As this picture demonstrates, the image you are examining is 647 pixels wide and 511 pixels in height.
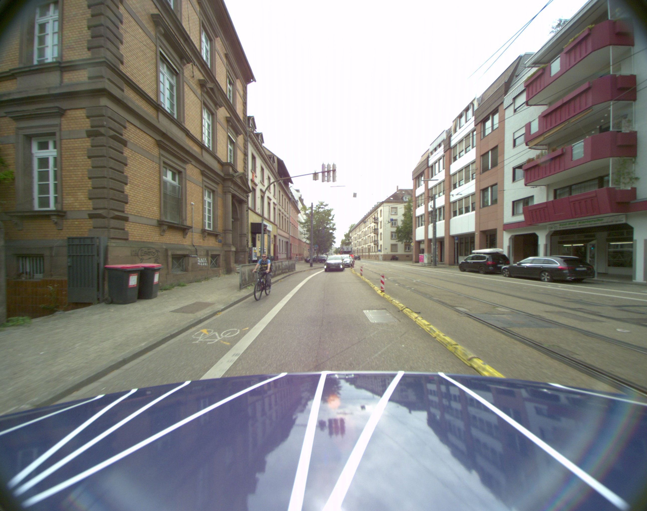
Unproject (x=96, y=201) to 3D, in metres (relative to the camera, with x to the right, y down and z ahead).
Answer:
(-6.39, -1.58, 6.36)

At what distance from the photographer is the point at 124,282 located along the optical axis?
239 inches

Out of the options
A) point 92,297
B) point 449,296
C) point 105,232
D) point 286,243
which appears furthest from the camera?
point 286,243

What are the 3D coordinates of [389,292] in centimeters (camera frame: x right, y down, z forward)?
(279, 149, 975)

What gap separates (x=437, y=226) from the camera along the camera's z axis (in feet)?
102

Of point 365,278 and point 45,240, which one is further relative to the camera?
point 365,278

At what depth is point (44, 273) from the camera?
21.1 feet

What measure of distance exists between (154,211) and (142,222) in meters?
0.75

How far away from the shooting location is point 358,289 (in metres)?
11.0

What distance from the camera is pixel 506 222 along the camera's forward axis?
19191 millimetres

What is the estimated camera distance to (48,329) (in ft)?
15.2

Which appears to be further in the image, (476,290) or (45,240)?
(476,290)

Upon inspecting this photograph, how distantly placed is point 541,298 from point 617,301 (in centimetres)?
213

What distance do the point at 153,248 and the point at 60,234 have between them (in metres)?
2.24

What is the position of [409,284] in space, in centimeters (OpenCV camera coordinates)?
(459, 142, 1234)

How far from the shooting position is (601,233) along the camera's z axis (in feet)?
51.9

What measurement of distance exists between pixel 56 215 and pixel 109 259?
2.20 m

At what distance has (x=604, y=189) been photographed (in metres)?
11.2

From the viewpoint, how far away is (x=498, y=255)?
1791 cm

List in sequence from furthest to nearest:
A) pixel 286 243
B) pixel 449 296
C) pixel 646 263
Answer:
pixel 286 243 → pixel 646 263 → pixel 449 296

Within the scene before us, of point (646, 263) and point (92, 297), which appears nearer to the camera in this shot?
point (92, 297)

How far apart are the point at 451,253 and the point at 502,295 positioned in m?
21.3

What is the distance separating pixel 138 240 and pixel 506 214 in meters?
24.7
